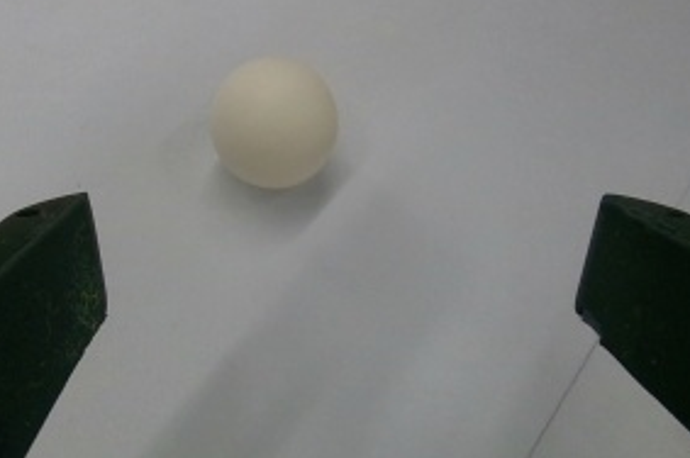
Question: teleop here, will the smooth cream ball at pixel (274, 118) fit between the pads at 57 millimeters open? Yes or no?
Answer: yes

